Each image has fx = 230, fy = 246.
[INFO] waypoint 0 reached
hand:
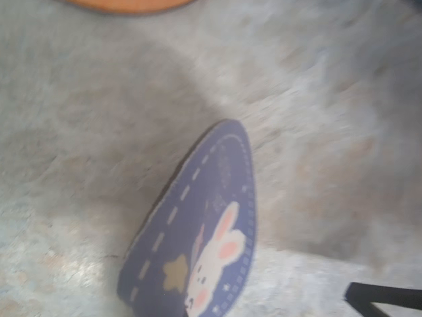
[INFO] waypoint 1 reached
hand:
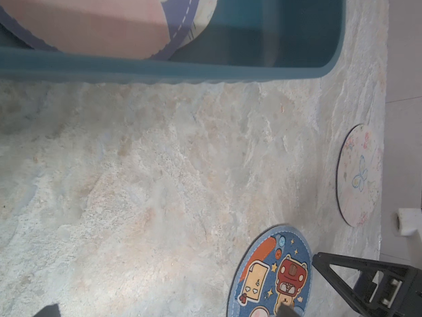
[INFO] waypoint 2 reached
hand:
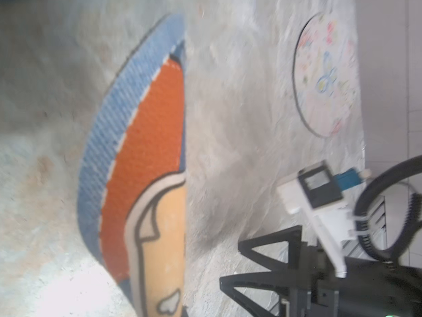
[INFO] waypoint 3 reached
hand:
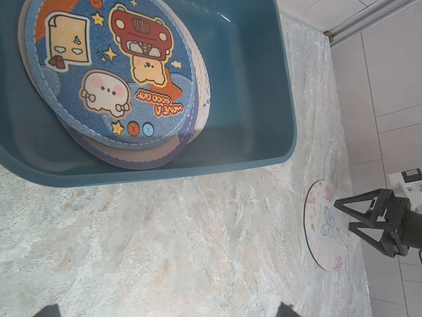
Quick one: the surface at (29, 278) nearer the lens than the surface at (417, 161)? yes
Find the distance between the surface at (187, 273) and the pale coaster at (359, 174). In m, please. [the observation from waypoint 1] 0.382 meters
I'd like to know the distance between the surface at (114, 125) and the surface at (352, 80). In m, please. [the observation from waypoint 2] 0.505 meters
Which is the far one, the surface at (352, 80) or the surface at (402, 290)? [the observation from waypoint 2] the surface at (352, 80)
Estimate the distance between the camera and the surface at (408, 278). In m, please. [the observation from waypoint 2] 0.220 meters
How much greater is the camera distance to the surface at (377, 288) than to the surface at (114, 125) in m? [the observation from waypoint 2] 0.153 meters
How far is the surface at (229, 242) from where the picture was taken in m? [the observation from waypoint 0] 0.171 meters
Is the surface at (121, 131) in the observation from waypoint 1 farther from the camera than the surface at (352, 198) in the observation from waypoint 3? no
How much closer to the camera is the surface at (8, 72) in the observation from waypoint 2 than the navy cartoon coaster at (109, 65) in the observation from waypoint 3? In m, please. 0.077 meters
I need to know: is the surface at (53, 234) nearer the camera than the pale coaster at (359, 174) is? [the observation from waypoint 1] yes
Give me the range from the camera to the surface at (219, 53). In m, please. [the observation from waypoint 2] 0.273 meters
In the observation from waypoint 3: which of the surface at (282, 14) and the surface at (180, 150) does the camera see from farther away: the surface at (282, 14)
